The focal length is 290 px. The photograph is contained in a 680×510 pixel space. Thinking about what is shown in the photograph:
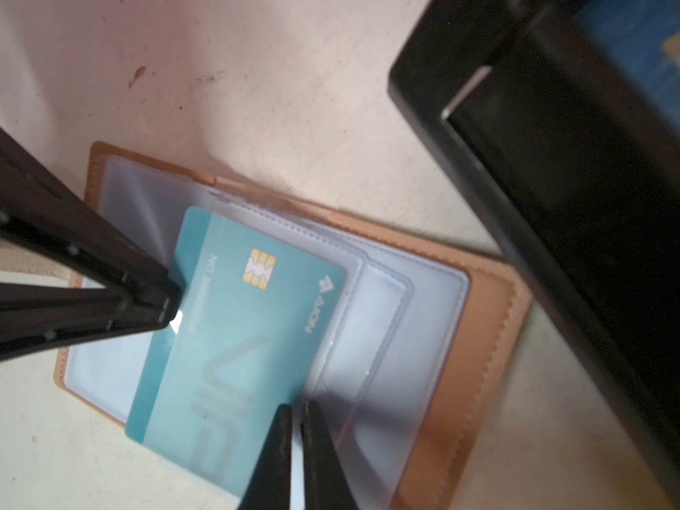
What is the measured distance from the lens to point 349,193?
97 mm

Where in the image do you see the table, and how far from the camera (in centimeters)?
(304, 83), 9.7 centimeters

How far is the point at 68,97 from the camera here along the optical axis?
0.116 metres

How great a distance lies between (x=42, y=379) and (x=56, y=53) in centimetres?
14.9

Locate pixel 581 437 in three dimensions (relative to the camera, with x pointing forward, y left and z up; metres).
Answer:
(0.090, -0.065, -0.046)

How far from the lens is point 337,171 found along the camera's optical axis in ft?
0.318

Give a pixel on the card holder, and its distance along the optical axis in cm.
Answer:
(479, 353), 9.0 cm

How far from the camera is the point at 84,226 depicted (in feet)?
0.233

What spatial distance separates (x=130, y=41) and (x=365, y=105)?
10.4cm

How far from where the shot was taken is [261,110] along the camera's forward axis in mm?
100

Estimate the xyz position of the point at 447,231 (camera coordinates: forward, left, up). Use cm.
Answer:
(9.3, -3.1, 0.7)

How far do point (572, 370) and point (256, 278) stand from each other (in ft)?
0.304

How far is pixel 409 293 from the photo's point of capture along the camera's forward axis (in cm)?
9.0

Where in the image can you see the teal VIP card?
[241,317]

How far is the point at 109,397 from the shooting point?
0.112 meters

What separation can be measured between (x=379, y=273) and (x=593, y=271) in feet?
0.153

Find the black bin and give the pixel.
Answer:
(573, 219)

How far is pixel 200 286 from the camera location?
0.094m
